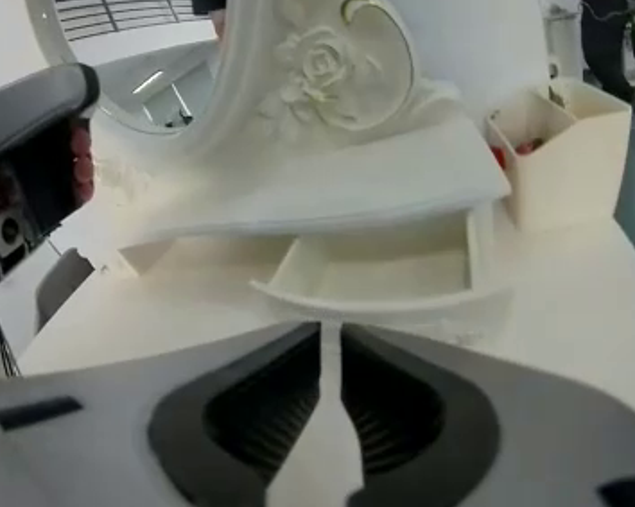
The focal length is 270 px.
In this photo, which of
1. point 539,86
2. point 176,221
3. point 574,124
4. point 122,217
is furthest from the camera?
point 122,217

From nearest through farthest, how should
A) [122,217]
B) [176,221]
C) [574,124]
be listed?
[574,124] < [176,221] < [122,217]

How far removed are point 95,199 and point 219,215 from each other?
447 millimetres

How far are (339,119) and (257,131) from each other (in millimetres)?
111

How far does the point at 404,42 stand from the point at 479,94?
0.110 m

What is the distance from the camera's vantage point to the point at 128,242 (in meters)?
0.390

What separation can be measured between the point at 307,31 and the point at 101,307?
1.857 feet

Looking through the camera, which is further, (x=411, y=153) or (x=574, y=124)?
(x=411, y=153)

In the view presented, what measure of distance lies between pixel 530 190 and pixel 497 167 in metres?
0.053

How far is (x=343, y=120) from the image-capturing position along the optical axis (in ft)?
0.875

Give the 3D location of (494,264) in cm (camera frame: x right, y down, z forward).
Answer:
(14.7, 1.4, 20.5)

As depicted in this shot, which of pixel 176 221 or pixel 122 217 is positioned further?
pixel 122 217

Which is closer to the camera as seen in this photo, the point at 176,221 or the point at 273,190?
the point at 273,190

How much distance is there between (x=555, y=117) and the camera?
164 mm

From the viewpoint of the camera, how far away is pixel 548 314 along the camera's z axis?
0.157 meters

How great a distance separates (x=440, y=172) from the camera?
0.598ft

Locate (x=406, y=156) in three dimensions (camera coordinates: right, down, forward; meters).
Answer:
(0.080, -0.085, 0.223)

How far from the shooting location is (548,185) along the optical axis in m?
0.170

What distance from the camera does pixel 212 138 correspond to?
1.070ft

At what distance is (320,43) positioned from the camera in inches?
8.06

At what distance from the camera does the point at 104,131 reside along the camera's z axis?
0.380 metres

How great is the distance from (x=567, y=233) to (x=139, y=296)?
22.70 inches

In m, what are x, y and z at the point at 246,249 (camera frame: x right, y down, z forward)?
(-0.104, -0.004, 0.400)
